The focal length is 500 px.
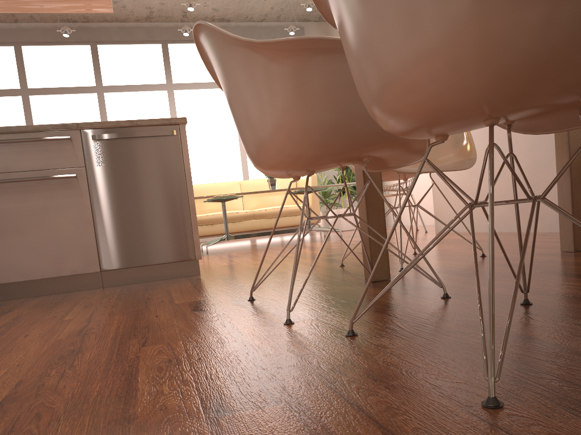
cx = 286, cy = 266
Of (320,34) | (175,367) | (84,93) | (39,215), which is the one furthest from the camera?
(320,34)

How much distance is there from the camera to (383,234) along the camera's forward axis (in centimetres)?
192

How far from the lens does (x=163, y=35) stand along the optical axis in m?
7.56

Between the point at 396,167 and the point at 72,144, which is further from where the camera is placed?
the point at 72,144

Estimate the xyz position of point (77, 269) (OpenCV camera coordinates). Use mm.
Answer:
(-1138, 21, 2721)

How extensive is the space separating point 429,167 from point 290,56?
112cm

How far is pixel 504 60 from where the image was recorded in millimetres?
715

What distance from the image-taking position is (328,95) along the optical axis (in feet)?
4.31

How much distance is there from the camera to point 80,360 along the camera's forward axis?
3.87ft

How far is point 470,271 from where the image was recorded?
193 cm

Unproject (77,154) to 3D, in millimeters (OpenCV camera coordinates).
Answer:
(-1122, -597, 2683)

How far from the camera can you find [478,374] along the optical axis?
0.81m

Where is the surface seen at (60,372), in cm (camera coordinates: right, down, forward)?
(-49, 23, 109)

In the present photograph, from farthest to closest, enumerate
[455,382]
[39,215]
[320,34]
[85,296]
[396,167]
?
[320,34], [39,215], [85,296], [396,167], [455,382]

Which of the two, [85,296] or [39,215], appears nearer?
[85,296]

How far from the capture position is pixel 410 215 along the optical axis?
2.67m

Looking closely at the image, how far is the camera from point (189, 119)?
7785 millimetres

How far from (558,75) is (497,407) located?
49 cm

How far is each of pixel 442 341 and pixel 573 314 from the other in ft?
1.12

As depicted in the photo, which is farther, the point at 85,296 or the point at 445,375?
the point at 85,296

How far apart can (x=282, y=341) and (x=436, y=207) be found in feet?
12.2

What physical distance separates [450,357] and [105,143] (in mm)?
2360

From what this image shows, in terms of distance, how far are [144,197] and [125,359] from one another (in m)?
1.80
